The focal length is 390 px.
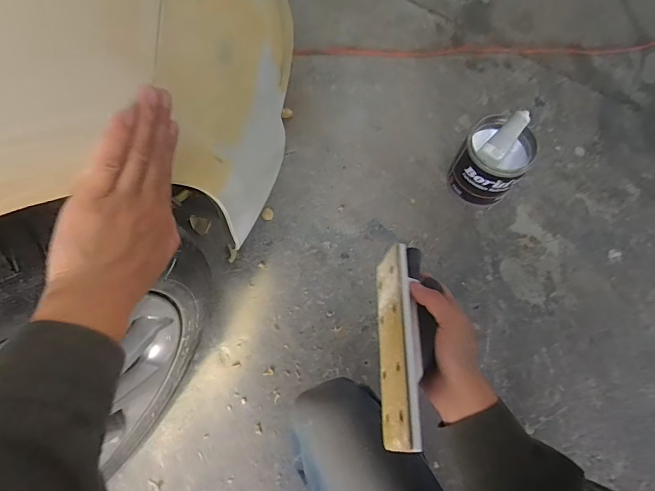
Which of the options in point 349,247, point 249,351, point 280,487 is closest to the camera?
point 280,487

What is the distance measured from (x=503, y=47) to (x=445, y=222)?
61.5 cm

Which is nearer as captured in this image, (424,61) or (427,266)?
(427,266)

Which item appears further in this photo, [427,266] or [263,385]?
[427,266]

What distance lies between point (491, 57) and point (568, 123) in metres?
0.294

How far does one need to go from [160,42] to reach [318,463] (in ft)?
1.581

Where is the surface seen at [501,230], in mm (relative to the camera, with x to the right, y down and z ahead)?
(423, -36, 955)

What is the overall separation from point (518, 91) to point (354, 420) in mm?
1061

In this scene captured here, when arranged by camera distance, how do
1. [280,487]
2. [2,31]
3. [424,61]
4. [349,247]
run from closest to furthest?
[2,31]
[280,487]
[349,247]
[424,61]

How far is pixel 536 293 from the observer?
89.6 centimetres

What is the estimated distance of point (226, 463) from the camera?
2.428ft

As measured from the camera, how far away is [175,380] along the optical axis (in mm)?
715

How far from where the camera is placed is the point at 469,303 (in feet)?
2.911

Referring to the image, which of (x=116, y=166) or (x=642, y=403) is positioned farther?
(x=642, y=403)

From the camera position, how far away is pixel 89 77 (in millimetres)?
257

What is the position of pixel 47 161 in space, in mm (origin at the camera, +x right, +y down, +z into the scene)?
(-175, -53, 246)

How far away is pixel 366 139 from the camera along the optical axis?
100.9cm

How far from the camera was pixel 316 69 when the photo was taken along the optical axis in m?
1.079

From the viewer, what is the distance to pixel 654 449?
794 mm

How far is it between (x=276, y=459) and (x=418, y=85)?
96.4 cm

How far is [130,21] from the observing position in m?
0.278

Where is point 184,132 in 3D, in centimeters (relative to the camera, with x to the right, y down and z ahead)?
(-13.1, -10.3, 35.8)

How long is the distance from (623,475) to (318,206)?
828 millimetres
